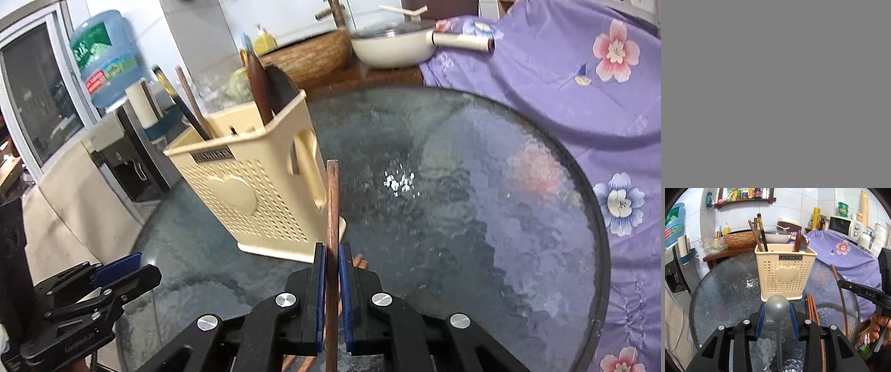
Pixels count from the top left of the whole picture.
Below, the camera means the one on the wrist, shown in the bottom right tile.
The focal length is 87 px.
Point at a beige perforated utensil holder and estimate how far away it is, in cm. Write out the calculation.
Pixel: (785, 271)
Edge pixels: (758, 273), (811, 269)
Size in pixels = sqrt((811 - 758)^2 + (273 - 269)^2) = 53 px
Actual size: about 13.0 cm
Distance from the camera = focal length * actual size / size in pixels = 87 * 13.0 / 53 = 21.3 cm
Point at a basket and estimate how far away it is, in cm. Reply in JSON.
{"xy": [741, 237], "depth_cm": 61.0}
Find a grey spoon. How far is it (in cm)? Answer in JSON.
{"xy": [777, 310], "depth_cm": 11.6}
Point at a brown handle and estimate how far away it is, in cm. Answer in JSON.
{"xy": [798, 241], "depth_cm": 20.4}
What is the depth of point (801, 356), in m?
0.139
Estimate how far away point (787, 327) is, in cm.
20.0
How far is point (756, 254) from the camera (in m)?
0.163
